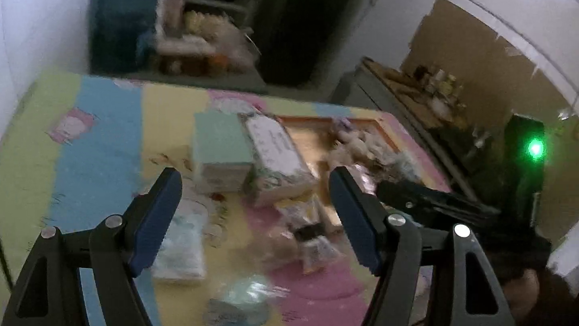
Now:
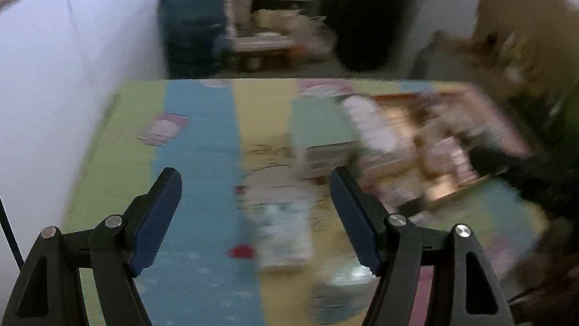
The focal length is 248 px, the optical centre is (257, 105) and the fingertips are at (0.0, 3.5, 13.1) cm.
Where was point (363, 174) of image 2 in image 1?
[259, 195]
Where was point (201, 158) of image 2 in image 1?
[103, 162]
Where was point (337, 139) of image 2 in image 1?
[236, 158]
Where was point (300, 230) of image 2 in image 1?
[193, 244]
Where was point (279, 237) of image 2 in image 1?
[172, 250]
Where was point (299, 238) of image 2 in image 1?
[192, 252]
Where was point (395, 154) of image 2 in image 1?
[295, 177]
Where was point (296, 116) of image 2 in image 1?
[199, 130]
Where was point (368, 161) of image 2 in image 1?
[265, 183]
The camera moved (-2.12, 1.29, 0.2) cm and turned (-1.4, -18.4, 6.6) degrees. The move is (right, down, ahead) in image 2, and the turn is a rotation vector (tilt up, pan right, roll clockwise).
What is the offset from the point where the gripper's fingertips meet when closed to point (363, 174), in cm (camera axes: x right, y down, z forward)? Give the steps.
In image 1: (259, 195)
Lens distortion: too large to triangulate
Depth ≈ 27.2 cm
Right of the camera ≈ 12.9 cm
Down from the camera ≈ 8.4 cm
From the fingertips = (right, down, depth) − fingertips = (12.9, 8.4, 27.2) − (0.0, 3.5, 13.1) = (12.9, 4.9, 14.1) cm
Would the fingertips close on that exact spot? no
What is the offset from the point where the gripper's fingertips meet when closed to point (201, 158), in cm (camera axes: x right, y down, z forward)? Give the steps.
In image 1: (103, 162)
Lens distortion: too large to triangulate
Depth ≈ 33.6 cm
Right of the camera ≈ -7.9 cm
Down from the camera ≈ 7.5 cm
From the fingertips = (right, down, depth) − fingertips = (-7.9, 7.5, 33.6) − (0.0, 3.5, 13.1) = (-7.9, 4.0, 20.5) cm
Would the fingertips close on that exact spot? no
